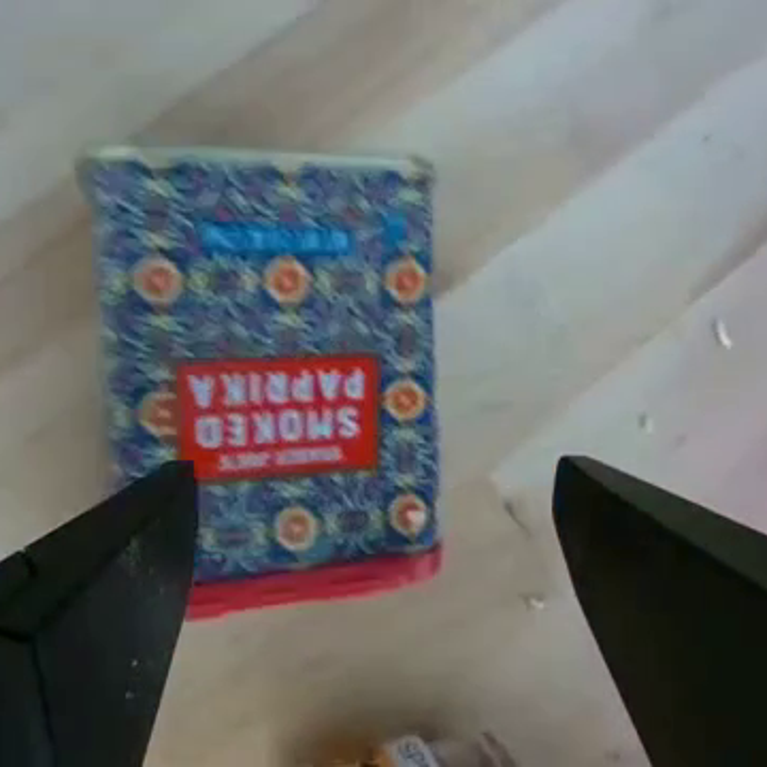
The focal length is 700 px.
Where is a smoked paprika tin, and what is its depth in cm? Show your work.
Pixel: (260, 248)
Edge pixels: (255, 152), (266, 604)
Size in pixels = sqrt((266 - 255)**2 + (604 - 152)**2) = 452 px
Real size ~ 8.1 cm
Distance = focal length * real size / size in pixels = 700 * 8.1 / 452 = 12.5 cm
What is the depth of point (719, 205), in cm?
20.2
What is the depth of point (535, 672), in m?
0.20
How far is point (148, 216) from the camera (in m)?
0.12
